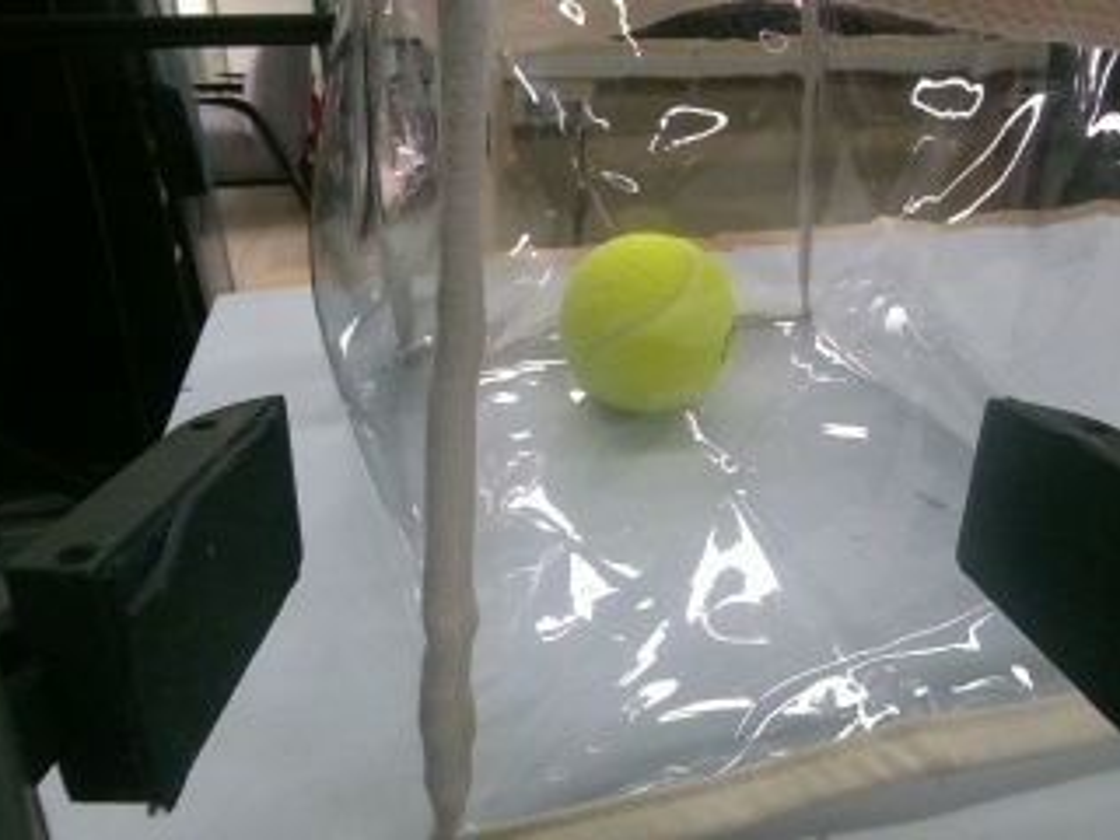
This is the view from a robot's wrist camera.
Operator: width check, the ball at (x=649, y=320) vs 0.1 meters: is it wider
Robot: No.
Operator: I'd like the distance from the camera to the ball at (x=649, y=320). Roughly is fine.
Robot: 27 centimeters.
